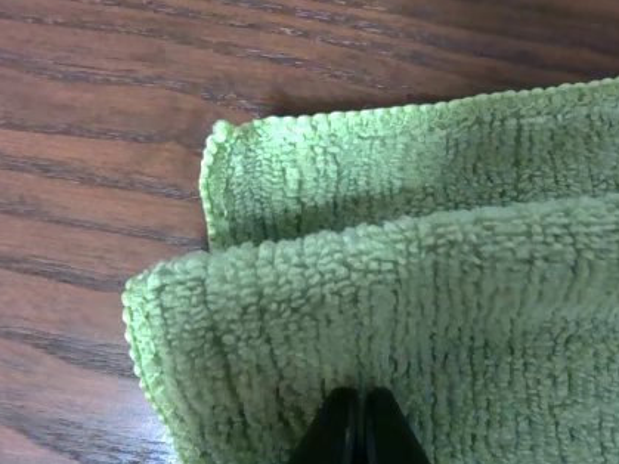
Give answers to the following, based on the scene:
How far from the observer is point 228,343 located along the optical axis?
0.276ft

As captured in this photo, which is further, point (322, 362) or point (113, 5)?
point (113, 5)

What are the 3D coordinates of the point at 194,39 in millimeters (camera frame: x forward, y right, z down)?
(106, -24, -41)

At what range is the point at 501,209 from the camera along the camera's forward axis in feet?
0.267

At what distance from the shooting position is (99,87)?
108mm

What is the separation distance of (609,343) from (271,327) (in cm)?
6.2

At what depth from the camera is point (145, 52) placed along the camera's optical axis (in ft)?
0.351

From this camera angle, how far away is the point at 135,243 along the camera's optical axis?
10.5 centimetres

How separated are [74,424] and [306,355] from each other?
0.056 metres

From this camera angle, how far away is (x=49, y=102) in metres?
0.109

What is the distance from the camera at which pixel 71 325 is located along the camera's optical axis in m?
0.106

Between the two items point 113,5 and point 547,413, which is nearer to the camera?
point 547,413

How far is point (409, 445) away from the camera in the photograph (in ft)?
0.221

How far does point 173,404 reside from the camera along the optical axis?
0.286 feet

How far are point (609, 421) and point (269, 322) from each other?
0.065 m

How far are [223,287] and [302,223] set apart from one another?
2.1 centimetres

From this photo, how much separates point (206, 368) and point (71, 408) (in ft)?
0.132

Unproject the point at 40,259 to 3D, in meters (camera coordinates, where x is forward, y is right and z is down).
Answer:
(0.108, -0.057, 0.006)

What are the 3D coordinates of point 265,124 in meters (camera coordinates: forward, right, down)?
(0.096, -0.008, -0.021)

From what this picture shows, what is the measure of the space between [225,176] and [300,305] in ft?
0.098

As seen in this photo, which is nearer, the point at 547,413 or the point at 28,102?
the point at 547,413
